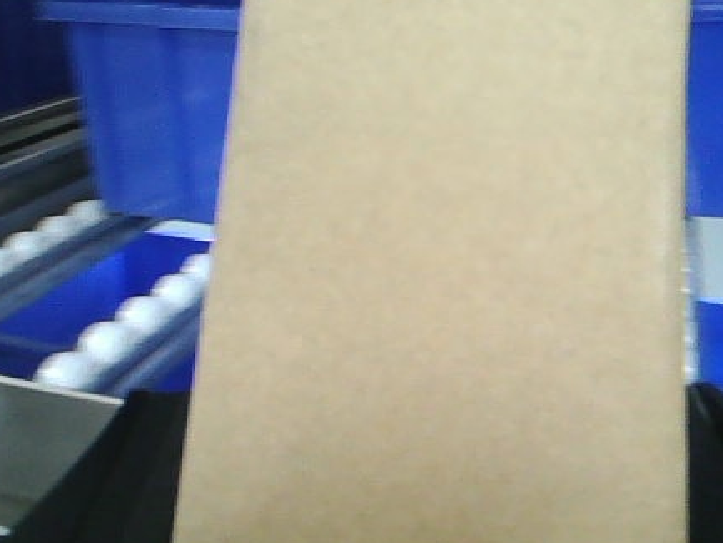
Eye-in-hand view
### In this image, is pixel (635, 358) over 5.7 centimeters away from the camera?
yes

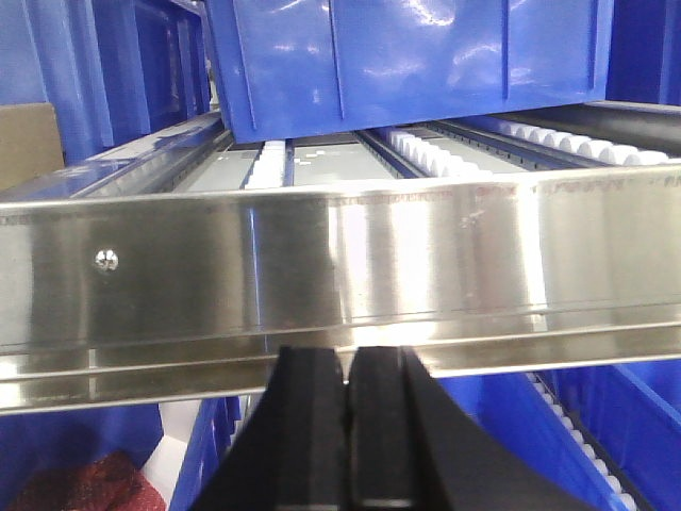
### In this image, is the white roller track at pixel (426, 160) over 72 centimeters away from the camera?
no

